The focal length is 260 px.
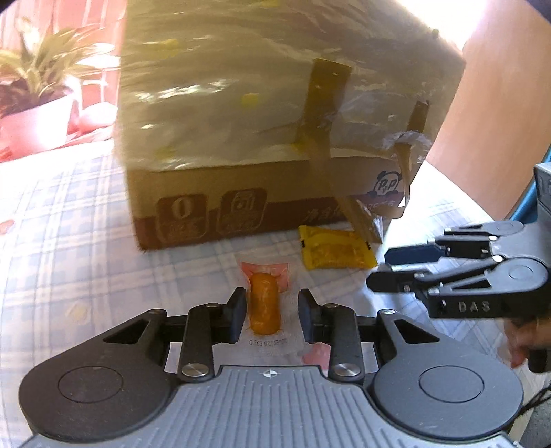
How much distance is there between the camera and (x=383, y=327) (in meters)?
0.084

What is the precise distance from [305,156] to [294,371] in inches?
5.69

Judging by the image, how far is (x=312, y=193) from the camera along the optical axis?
0.678 feet

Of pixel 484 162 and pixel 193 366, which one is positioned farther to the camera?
pixel 484 162

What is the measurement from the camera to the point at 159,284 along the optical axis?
0.175m

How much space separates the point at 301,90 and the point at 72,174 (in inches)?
10.49

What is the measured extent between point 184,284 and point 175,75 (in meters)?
0.140

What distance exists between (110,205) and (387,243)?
0.292 metres

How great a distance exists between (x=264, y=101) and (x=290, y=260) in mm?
128

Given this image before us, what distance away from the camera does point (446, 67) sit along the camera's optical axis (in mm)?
150

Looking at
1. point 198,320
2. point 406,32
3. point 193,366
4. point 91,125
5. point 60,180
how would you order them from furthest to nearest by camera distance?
point 91,125 → point 60,180 → point 406,32 → point 198,320 → point 193,366

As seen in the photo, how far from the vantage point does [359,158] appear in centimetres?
19.8

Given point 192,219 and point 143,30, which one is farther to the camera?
point 192,219

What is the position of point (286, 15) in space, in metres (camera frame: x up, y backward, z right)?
(0.111, -0.095, 0.008)

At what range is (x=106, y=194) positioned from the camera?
0.726 feet

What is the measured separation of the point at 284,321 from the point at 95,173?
0.254m

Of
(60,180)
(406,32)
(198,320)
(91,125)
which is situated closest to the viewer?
(198,320)

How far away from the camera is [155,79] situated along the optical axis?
0.327 feet

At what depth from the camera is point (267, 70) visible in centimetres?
11.8

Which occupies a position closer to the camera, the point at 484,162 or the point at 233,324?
the point at 233,324

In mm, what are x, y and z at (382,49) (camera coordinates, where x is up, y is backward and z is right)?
(121, -125, 73)

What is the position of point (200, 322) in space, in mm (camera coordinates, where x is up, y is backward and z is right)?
(-32, -88, -25)

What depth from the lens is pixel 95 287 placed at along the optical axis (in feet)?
0.515
